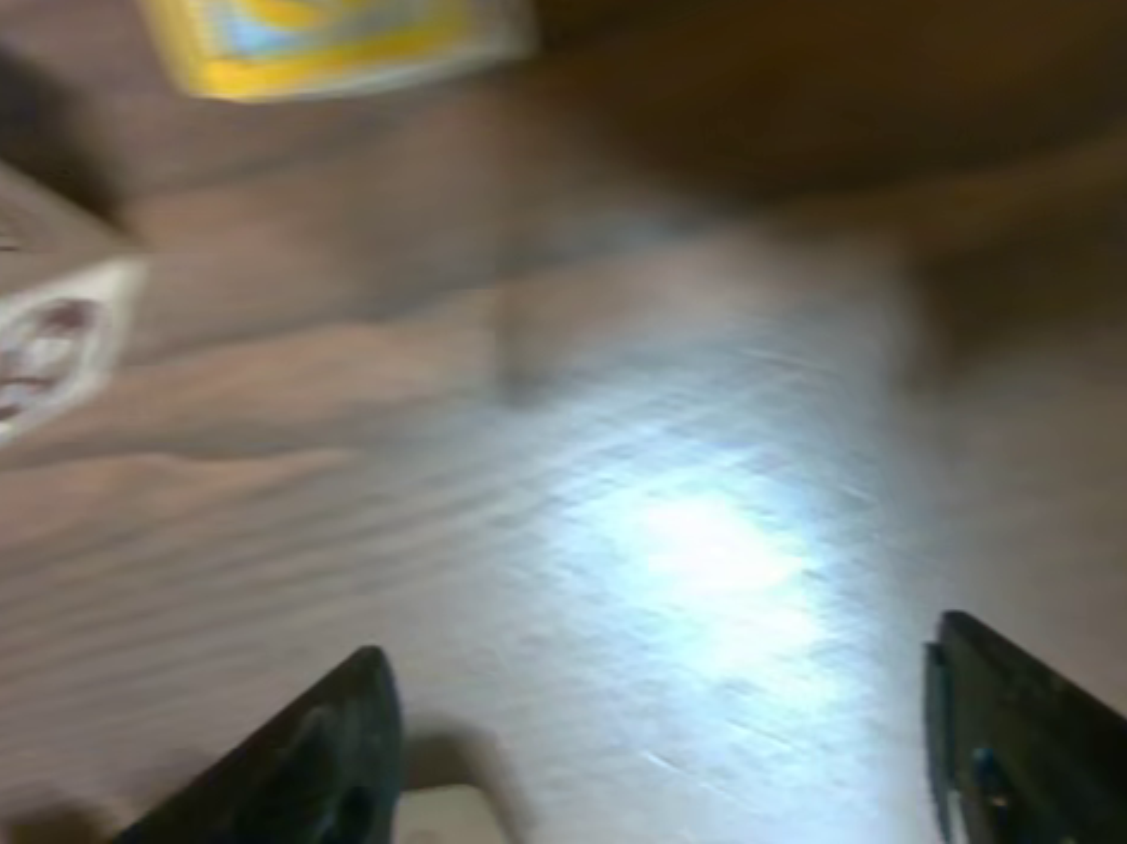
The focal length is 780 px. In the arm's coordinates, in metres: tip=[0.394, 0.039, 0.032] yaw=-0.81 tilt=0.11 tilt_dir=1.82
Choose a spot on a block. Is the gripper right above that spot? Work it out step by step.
Block: pixel (13, 278)
Where the gripper would land: (664, 523)
Gap right in the picture ~ -0.086 m
Gap up in the picture ~ 0.045 m
Picture right, in the arm's axes = (cos(yaw), sin(yaw)) = (cos(-0.81), sin(-0.81)) = (0.689, -0.724)
Picture up, in the arm's axes = (-sin(yaw), cos(yaw)) = (0.724, 0.689)
Move = gap right * picture right + gap up * picture up = -0.086 * (0.689, -0.724) + 0.045 * (0.724, 0.689) = (-0.027, 0.093) m
Goal = tip + move = (0.394, 0.039) + (-0.027, 0.093) = (0.367, 0.132) m
Distance to move = sqrt((-0.027)**2 + 0.093**2) = 0.097 m
Lined up (within 0.02 m)? 0.097 >= 0.02, so no
